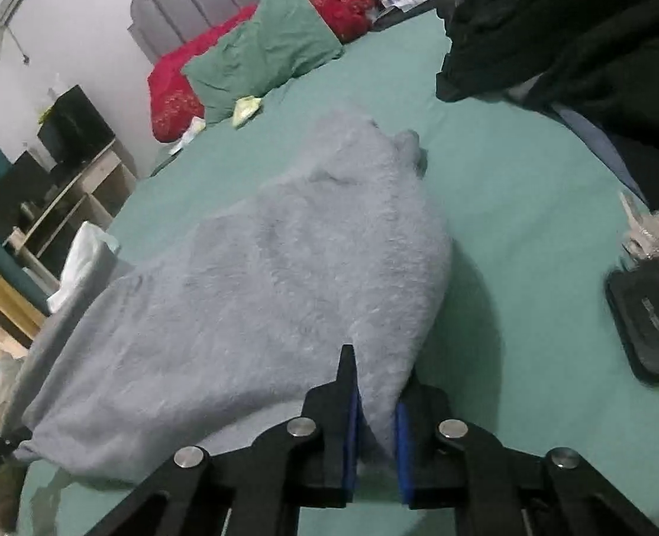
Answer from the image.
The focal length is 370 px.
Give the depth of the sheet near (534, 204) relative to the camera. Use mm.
I'd say 223mm.
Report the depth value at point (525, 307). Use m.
Estimated at 0.182m.
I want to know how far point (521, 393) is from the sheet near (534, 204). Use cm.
Around 13.8cm.
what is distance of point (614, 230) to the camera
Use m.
I'd estimate 0.172m.
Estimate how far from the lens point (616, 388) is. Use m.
It's roughly 0.124m from the lens.
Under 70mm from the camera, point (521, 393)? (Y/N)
N
